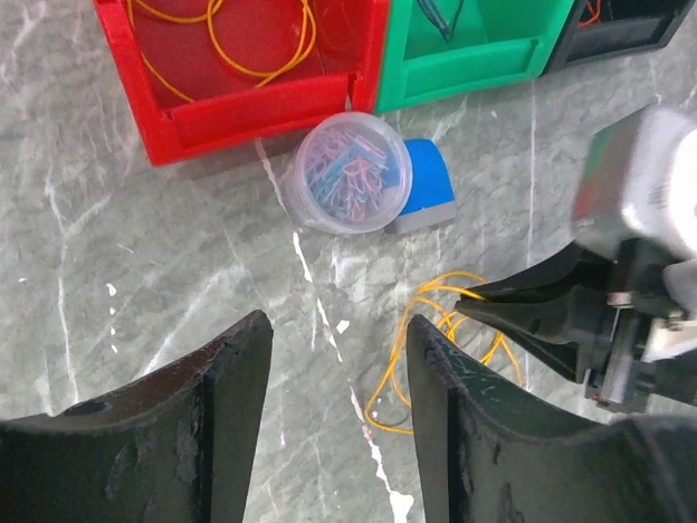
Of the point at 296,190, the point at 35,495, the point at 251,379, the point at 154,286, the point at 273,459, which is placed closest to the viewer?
the point at 35,495

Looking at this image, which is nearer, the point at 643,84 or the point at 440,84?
the point at 440,84

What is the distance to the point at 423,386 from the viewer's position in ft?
0.35

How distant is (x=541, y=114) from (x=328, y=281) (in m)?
0.20

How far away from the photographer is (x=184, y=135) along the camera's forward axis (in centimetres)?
22.7

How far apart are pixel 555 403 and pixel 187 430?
33.7 centimetres

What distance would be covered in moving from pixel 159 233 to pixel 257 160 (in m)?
0.07

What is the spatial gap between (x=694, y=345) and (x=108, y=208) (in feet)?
0.86

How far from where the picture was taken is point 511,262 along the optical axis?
33.5 cm

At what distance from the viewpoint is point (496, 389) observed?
0.09 m

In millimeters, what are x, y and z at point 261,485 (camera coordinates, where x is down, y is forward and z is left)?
(129, 278, 50)

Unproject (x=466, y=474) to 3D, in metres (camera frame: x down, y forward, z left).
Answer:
(0.031, 0.068, -0.017)

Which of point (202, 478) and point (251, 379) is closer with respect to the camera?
point (202, 478)

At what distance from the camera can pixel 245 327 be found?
0.12 m

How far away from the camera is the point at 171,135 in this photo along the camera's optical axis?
0.22 meters

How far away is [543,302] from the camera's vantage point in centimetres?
22.0

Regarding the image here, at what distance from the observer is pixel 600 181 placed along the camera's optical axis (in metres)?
0.14

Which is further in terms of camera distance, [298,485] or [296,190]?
[298,485]

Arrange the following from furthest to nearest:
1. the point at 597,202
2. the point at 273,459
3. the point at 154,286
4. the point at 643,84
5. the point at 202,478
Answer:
1. the point at 643,84
2. the point at 273,459
3. the point at 154,286
4. the point at 597,202
5. the point at 202,478

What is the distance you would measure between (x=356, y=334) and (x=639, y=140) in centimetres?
19.6

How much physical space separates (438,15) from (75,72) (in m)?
0.19

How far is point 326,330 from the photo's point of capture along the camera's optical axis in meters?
0.29

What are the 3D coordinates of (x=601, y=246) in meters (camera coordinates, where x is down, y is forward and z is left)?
(-0.005, 0.144, -0.077)
